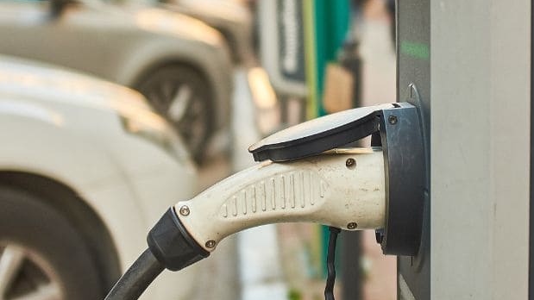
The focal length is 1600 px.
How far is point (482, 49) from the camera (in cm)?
99.4
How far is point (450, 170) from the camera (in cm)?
101.5
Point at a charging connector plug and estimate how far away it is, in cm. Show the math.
Position in the image: (276, 201)
Edges: (148, 235), (385, 173)
Size in pixels = sqrt((385 - 148)**2 + (235 - 173)**2) = 245 px
Physical size ~ 16.8 cm
Distance from the camera = focal length * physical size / size in pixels = 1600 * 16.8 / 245 = 109.7 cm
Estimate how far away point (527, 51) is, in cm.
99.4
